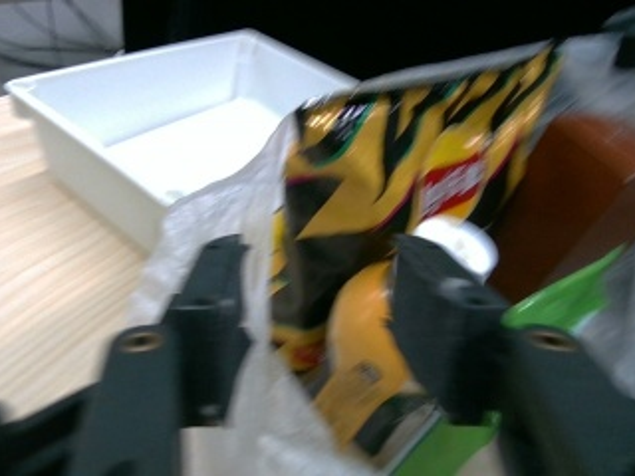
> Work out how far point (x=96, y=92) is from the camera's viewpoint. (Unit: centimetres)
That's 37.6 centimetres.
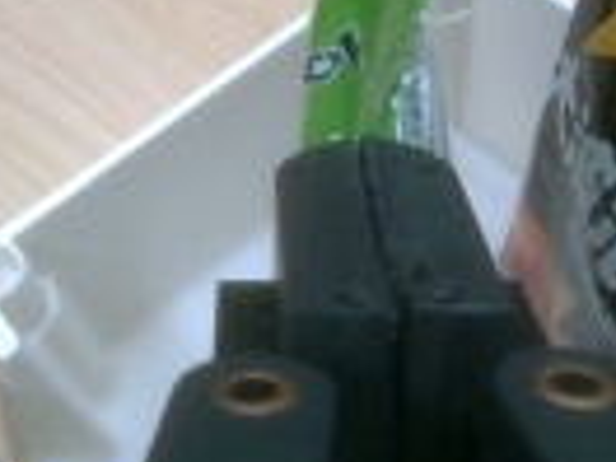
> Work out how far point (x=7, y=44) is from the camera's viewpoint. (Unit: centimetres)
That's 42.5 centimetres.
